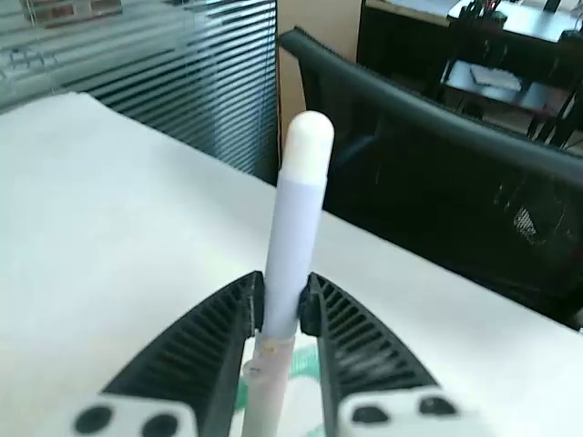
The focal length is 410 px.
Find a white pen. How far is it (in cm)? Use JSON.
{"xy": [292, 219], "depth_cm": 12.3}
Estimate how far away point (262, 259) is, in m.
0.461
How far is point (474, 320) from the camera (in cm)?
43.6
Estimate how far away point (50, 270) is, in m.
0.416
